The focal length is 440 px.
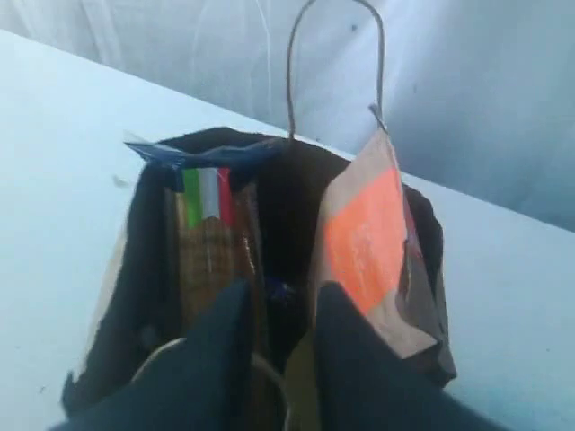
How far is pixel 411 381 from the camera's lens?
74mm

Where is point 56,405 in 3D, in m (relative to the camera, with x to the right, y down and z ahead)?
(-0.225, 0.205, 0.436)

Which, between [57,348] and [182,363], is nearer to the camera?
[182,363]

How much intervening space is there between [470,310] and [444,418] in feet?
1.650

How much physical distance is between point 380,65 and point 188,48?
1.144 ft

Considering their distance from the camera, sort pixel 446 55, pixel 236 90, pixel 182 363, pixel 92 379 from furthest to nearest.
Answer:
pixel 236 90 > pixel 446 55 > pixel 92 379 > pixel 182 363

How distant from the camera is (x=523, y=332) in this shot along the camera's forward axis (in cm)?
50.1

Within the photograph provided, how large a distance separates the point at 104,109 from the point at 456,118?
55.9 centimetres

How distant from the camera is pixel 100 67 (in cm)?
81.7

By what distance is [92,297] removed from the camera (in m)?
0.513

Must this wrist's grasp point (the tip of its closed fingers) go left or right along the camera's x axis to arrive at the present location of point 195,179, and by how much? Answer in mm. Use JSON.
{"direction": "left", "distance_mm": 56}

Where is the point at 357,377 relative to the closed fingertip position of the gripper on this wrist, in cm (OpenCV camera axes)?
(1.4, 0.3, -3.4)

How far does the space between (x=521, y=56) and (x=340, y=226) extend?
17.54 inches

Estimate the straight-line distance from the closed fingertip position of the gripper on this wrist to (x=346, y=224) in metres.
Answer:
0.131

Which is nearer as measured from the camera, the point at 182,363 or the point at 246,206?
the point at 182,363

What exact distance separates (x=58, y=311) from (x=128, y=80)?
44.4 centimetres

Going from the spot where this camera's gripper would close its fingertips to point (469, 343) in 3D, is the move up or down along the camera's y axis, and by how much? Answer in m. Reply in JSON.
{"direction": "down", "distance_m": 0.131}

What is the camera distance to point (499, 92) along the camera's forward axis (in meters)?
0.602

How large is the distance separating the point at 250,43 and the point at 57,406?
55.8cm

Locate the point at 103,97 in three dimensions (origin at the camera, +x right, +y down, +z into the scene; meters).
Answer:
(-0.311, -0.167, 0.758)

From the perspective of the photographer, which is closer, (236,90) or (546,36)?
(546,36)

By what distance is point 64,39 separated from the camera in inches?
36.59

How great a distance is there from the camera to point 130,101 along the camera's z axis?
0.753 meters

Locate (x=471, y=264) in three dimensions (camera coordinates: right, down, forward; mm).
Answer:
(231, 86, 558)

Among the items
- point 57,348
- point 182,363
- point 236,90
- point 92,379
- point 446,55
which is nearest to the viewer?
point 182,363

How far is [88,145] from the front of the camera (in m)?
0.680

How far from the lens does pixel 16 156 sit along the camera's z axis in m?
0.662
